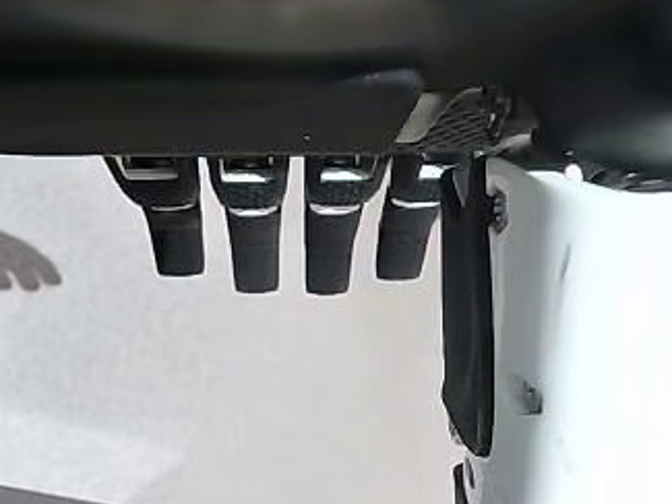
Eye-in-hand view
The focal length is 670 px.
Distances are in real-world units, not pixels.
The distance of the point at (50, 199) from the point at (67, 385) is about 6.7 inches.
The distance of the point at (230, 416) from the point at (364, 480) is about 9.7 inches.
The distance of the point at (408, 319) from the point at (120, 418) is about 17.9 inches.
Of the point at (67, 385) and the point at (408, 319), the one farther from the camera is the point at (408, 319).
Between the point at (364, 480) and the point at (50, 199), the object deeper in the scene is the point at (364, 480).
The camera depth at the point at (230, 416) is 28.8 inches.
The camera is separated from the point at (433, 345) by 39.0 inches.
